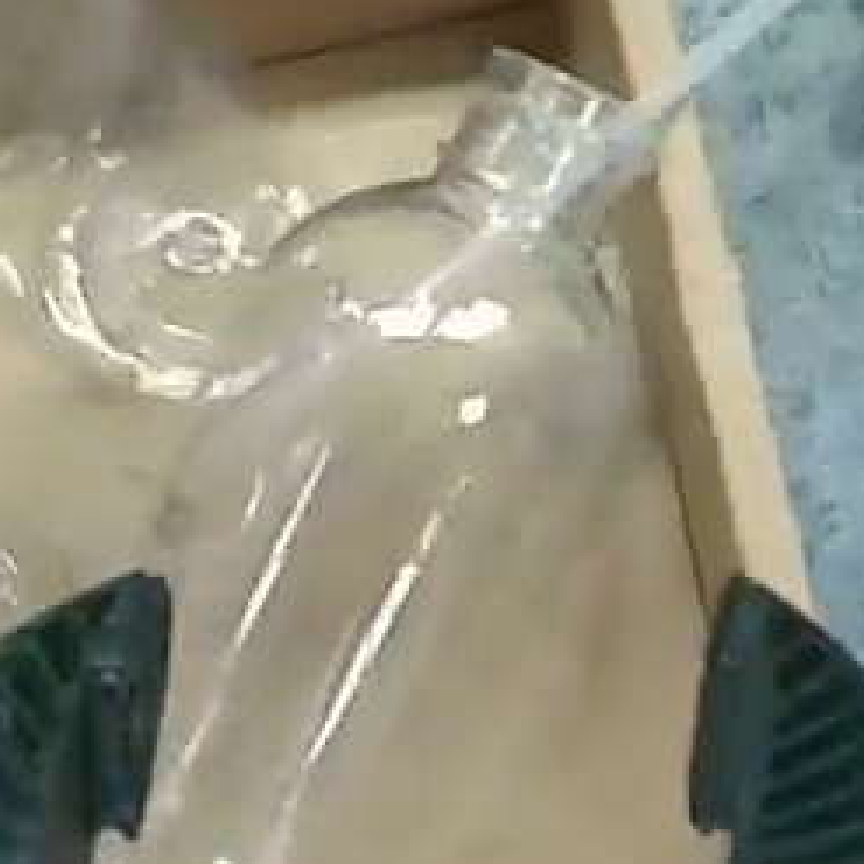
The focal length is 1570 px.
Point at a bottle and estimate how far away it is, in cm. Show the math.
Position in the image: (376, 526)
Edge pixels: (162, 553), (549, 675)
Size in the image = √((549 - 162)² + (675 - 553)²) = 406 px
Real size ≈ 5.0 cm
Depth = focal length × real size / size in the image = 1570 × 5.0 / 406 = 19.3 cm
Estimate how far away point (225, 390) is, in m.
0.200
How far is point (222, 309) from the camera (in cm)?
20.3
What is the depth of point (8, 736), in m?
0.106
